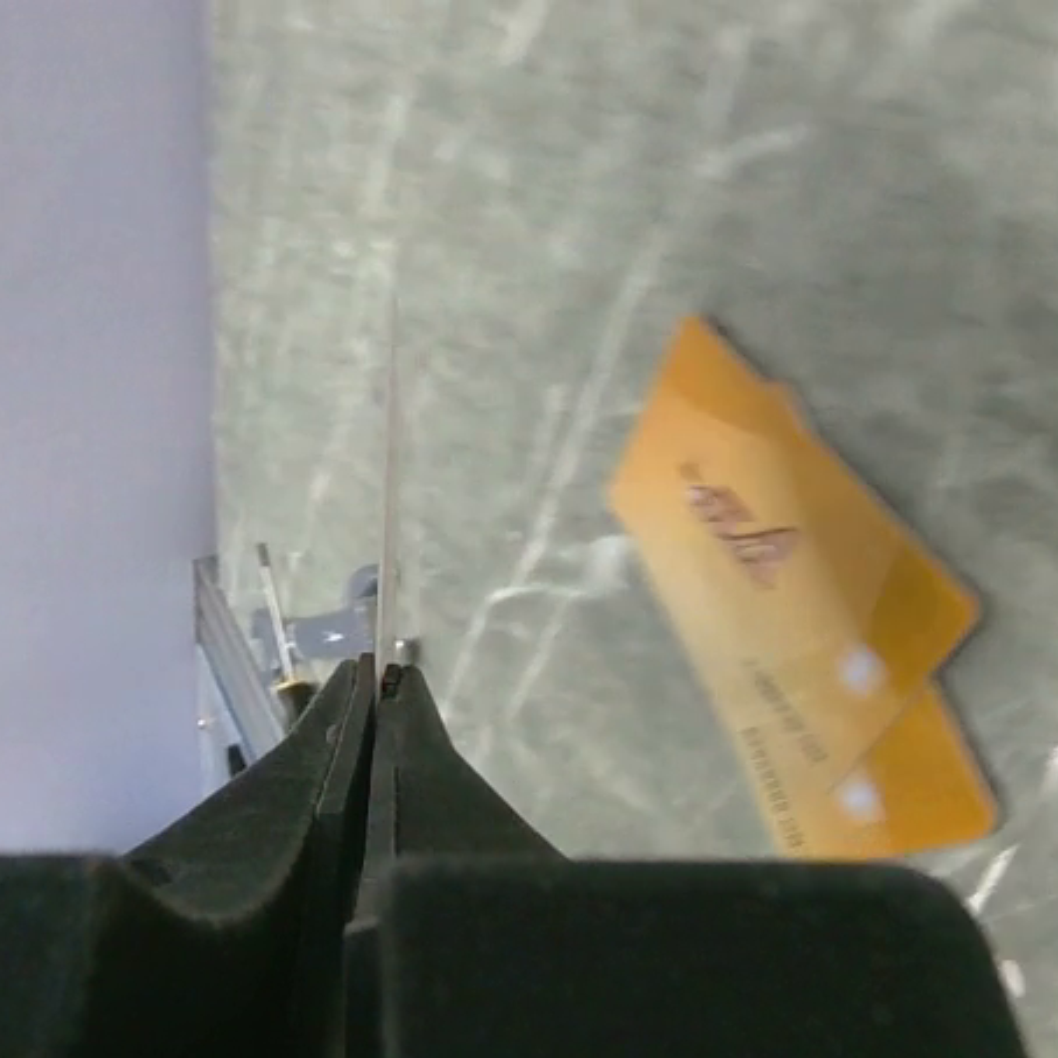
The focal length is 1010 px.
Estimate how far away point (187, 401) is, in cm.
64.8
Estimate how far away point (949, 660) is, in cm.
16.6
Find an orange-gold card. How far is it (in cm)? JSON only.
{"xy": [823, 616], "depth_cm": 18.6}
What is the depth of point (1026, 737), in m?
0.156
